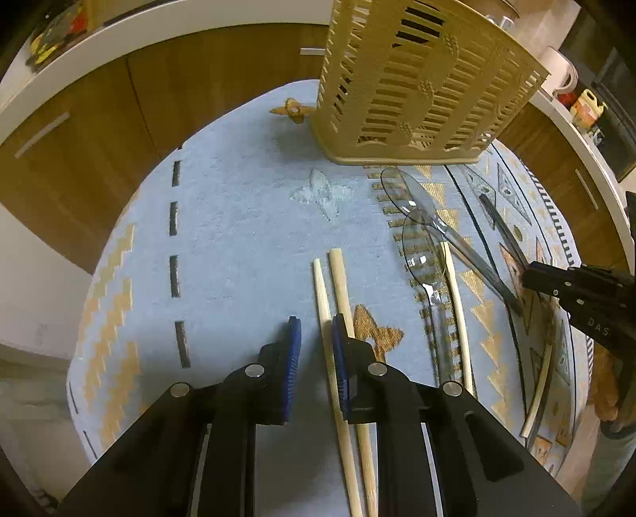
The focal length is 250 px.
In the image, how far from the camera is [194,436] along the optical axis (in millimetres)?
52

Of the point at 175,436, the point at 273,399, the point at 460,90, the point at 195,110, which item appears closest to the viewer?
the point at 175,436

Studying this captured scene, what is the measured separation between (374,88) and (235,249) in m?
0.129

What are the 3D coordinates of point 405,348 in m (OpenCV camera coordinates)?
(0.053, 0.051, 0.135)

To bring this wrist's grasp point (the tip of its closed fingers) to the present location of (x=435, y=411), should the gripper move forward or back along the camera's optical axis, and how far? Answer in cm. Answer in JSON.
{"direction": "back", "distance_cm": 6.9}

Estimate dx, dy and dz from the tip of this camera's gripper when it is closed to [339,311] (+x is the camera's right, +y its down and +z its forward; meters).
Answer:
(0.012, -0.008, 0.007)

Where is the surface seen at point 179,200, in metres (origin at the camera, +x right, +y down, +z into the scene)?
(-0.096, -0.044, 0.147)

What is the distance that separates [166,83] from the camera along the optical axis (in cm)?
20.8

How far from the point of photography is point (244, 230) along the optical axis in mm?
146

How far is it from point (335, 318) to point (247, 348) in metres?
0.050

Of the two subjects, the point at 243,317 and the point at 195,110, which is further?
the point at 195,110

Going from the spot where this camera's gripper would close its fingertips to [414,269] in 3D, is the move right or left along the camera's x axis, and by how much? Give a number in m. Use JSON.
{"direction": "right", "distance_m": 0.065}

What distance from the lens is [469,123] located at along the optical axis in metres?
0.148

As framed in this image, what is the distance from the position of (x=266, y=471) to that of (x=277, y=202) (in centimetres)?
16.7

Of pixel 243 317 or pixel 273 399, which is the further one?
pixel 243 317

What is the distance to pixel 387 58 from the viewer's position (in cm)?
9.4

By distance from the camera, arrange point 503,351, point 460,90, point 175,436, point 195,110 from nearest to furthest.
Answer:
point 175,436, point 460,90, point 503,351, point 195,110

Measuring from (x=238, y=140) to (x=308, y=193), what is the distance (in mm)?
77

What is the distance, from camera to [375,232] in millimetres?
159

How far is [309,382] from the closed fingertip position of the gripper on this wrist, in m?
0.031

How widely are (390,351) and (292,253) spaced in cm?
8.3

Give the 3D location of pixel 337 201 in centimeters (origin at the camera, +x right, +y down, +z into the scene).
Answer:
(1.4, -4.2, 16.3)

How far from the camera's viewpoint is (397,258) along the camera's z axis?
0.155 metres

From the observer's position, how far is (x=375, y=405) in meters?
0.067

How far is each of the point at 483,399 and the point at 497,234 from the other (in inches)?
5.68

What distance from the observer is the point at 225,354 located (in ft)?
0.393
